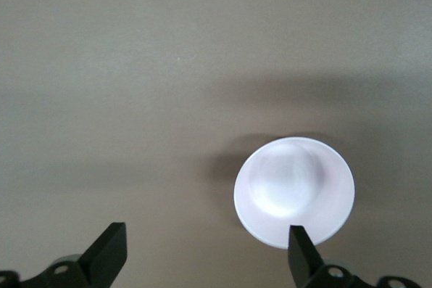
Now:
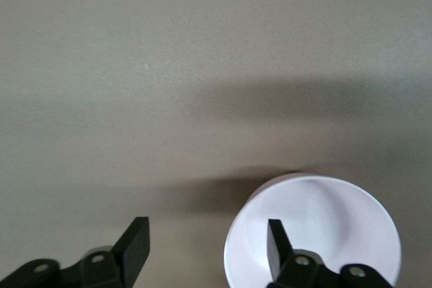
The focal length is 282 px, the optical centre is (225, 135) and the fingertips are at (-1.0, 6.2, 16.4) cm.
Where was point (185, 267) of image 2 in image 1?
[200, 211]
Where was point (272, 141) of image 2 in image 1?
[269, 115]
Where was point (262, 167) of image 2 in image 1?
[261, 135]
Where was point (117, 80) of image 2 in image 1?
[157, 69]
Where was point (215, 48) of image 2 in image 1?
[229, 46]
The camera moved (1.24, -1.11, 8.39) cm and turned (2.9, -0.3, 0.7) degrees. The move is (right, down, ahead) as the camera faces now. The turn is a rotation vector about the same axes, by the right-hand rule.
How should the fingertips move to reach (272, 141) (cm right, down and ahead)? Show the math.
Match in image 1: (269, 115)
Lens distortion: small
With the camera's turn undone = (269, 115) rotated by (-2.9, 0.3, -0.7) degrees = (270, 129)
Parallax in y = 129 - 141 = -12 px
Pixels from centre = 129 - 135 = -6 px
Depth = (focal length · move down - pixels from centre · move ahead) / parallax = (282 · (-1.11) - (-6) · 8.39) / (-12) = (-313.02 - (-50.34)) / (-12) = -262.68 / (-12) = 21.9 cm
Right of the camera = (x - centre x) · depth / focal length = (272 - 225) · 21.9 / 282 = 3.6 cm
Down from the camera = (y - centre y) · depth / focal length = (141 - 135) · 21.9 / 282 = 0.5 cm
From the fingertips = (right, down, depth) - fingertips = (3.6, 0.5, 21.9) - (-1.0, 6.2, 16.4) = (4.6, -5.7, 5.5) cm
Is that point where the fingertips would close? no
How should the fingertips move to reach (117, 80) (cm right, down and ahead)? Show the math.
Match in image 1: (157, 69)
Lens distortion: small
With the camera's turn undone = (157, 69) rotated by (-2.9, 0.3, -0.7) degrees = (159, 85)
Parallax in x = 159 - 117 = 42 px
Pixels from centre = 159 - 225 = -66 px
Depth = (focal length · move right - pixels from centre · move ahead) / parallax = (282 · 1.24 - (-66) · 8.39) / 42 = (349.68 - (-553.74)) / 42 = 903.42 / 42 = 21.5 cm
Right of the camera = (x - centre x) · depth / focal length = (117 - 225) · 21.5 / 282 = -8.2 cm
Down from the camera = (y - centre y) · depth / focal length = (80 - 135) · 21.5 / 282 = -4.2 cm
From the fingertips = (right, down, depth) - fingertips = (-8.2, -4.2, 21.5) - (-1.0, 6.2, 16.4) = (-7.2, -10.4, 5.1) cm
Is that point where the fingertips would close? no
